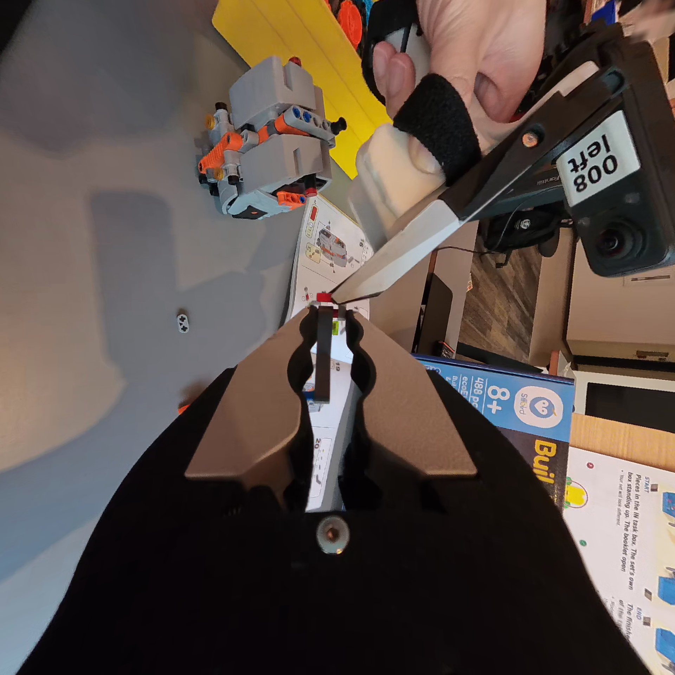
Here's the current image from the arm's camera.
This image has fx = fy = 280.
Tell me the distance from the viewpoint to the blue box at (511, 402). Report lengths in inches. About 12.3 in from the camera.
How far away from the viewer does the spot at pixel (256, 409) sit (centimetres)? The spot at pixel (256, 409) sits about 8.0 cm away.
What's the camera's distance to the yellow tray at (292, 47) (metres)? Maybe 0.232 m.
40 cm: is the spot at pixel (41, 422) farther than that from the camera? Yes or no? no
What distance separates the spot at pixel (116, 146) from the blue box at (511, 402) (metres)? Roughly 0.419 m.
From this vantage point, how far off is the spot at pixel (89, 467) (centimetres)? Approximately 19.8 cm.
